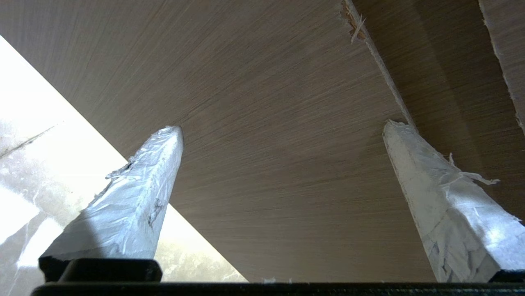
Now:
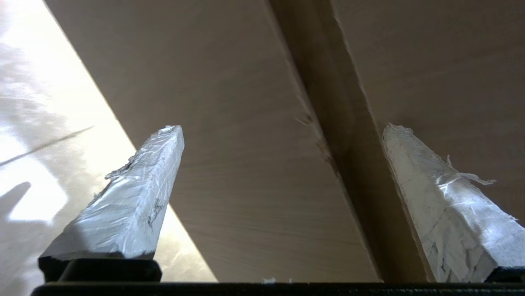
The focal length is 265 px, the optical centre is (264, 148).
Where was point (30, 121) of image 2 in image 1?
out of view
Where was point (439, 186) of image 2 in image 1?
on the gripper
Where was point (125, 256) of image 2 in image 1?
on the gripper
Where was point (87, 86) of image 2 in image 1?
[33, 81]
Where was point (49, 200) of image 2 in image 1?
[16, 220]
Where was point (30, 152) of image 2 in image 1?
out of view
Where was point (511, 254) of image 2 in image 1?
on the gripper
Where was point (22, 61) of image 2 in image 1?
out of view
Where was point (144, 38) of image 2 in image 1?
out of view
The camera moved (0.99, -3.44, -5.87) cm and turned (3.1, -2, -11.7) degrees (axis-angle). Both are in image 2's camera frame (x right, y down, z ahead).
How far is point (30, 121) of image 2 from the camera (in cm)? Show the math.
Match in image 1: out of view, so can't triangulate
Depth by eye ≈ 39.6 cm
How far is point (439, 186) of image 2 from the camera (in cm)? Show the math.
Match in image 1: it moves with the camera, so can't triangulate
Depth by eye ≈ 7.9 cm
